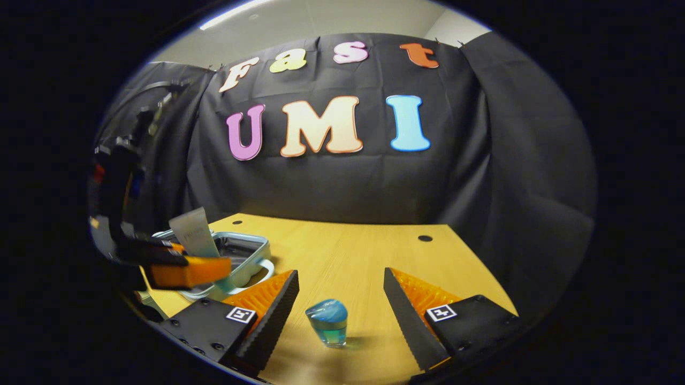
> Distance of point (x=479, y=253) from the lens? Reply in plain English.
That's 67.7 centimeters.
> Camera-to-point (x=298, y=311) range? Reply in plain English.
It's roughly 26.4 centimeters from the lens.
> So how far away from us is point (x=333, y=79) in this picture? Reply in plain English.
65.9 centimeters or so.
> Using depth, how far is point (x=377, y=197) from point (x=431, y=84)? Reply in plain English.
Close to 73.2 centimeters.
